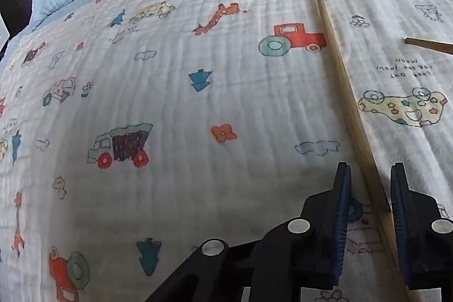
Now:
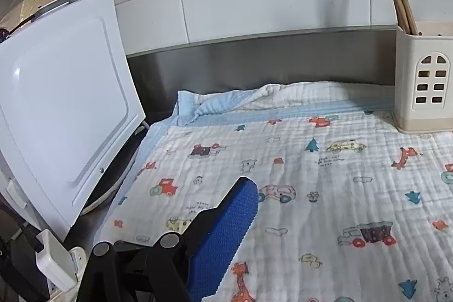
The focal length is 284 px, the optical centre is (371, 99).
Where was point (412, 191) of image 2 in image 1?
[202, 69]
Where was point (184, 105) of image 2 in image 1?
[36, 9]
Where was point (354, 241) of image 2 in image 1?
[101, 158]
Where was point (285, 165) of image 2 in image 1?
[83, 49]
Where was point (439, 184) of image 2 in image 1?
[251, 56]
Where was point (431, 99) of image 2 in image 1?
out of view
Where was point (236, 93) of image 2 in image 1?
out of view
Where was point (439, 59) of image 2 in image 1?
out of view
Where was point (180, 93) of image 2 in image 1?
out of view
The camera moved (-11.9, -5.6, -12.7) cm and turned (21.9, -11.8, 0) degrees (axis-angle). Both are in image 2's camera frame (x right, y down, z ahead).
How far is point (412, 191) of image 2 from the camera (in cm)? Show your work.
In image 1: (202, 69)
Lens distortion: too large to triangulate
Depth by eye ~ 29.8 cm
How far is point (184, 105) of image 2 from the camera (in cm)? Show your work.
In image 1: (36, 9)
Lens distortion: too large to triangulate
Depth by eye ~ 42.2 cm
